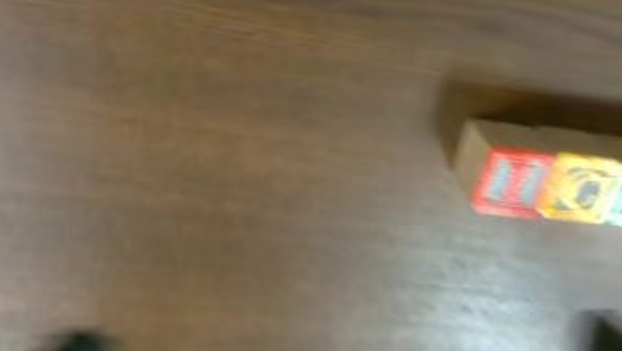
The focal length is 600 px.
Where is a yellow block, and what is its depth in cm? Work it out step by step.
Location: (587, 178)
Endpoints: (570, 220), (594, 157)
Size in pixels = sqrt((594 - 570)^2 + (220 - 157)^2) = 67 px
Actual size: about 2.9 cm
Depth = focal length * actual size / size in pixels = 600 * 2.9 / 67 = 26.0 cm
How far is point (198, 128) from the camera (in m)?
0.259
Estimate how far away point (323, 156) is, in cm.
26.9
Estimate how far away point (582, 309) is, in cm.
32.1
